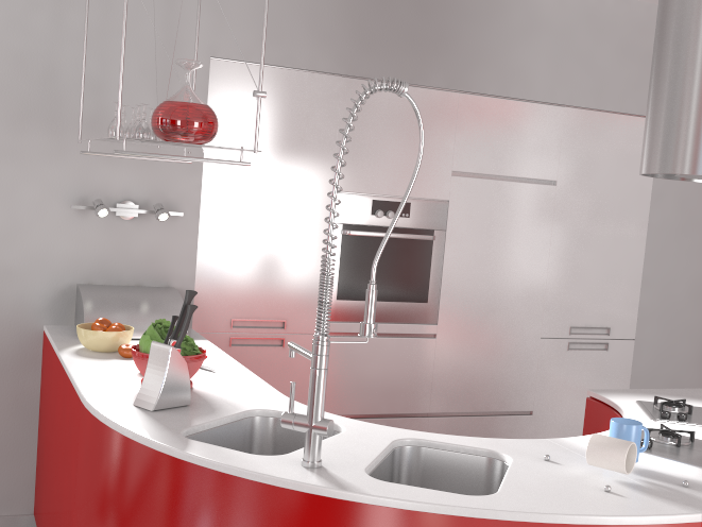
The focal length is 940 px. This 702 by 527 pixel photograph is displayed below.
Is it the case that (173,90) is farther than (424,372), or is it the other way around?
(424,372)

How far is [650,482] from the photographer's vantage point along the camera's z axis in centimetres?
230

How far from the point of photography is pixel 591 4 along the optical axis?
15.3 ft

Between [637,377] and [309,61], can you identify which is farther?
[637,377]

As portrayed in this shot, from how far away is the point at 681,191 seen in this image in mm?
5022

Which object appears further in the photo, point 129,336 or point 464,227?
point 464,227

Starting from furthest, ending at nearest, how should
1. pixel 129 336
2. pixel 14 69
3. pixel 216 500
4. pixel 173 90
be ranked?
pixel 173 90, pixel 14 69, pixel 129 336, pixel 216 500

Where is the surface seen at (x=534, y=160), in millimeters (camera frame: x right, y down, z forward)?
(906, -505, 4648)

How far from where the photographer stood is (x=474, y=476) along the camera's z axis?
2.50 metres

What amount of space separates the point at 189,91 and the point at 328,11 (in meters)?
1.35

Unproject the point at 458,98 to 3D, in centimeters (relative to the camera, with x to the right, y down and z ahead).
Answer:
(51, -78, 445)

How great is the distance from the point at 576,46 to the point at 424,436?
9.06ft

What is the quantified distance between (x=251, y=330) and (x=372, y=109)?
3.73ft

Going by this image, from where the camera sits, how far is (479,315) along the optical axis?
4.62m

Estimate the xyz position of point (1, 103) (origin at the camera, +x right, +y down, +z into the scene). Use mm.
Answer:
(-1358, -621, 3675)

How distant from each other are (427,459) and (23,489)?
6.82 feet

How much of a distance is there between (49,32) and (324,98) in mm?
1180

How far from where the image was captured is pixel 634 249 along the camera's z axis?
494 cm

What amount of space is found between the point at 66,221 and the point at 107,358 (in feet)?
2.65

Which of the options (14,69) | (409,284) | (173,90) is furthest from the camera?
(409,284)

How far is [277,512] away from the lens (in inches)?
82.8

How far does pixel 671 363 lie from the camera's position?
5.13 m

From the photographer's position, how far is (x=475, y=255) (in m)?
4.57
